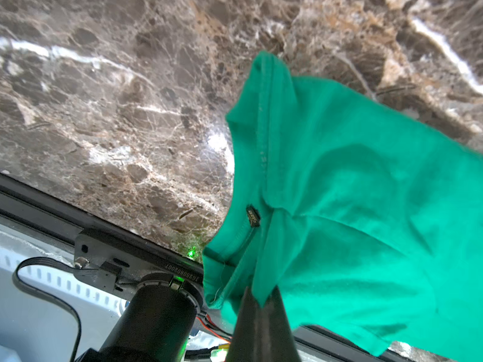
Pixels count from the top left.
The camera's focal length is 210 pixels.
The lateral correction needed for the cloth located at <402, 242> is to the right.
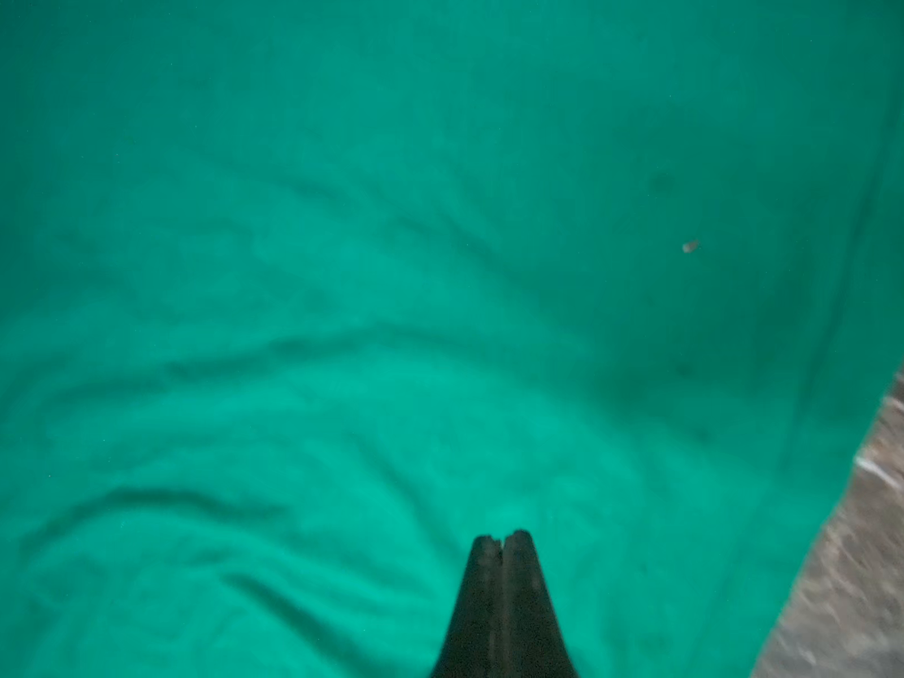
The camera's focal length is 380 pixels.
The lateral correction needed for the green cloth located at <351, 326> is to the left.
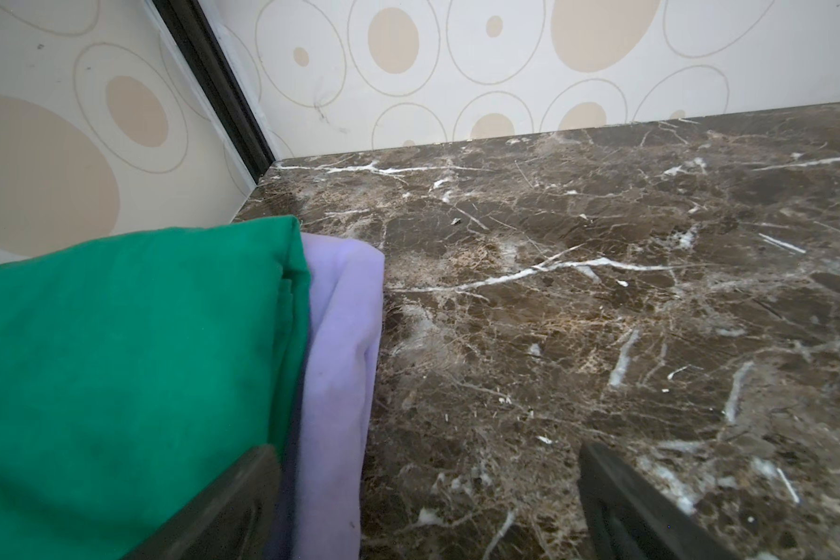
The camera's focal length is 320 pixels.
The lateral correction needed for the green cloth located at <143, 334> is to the left.
